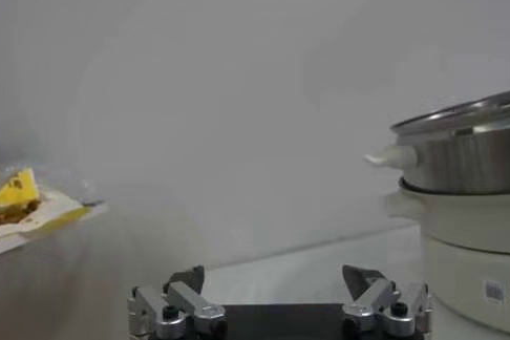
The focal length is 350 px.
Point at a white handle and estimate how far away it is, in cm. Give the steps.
Location: (398, 157)
Endpoints: (364, 156), (417, 156)
Size in pixels = 417 - 364 = 53 px
True size ≈ 5.6 cm
Depth = focal length × true size / size in pixels = 350 × 5.6 / 53 = 37.0 cm
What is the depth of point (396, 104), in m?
0.67
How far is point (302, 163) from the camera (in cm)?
71.8
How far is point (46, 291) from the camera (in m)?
0.85
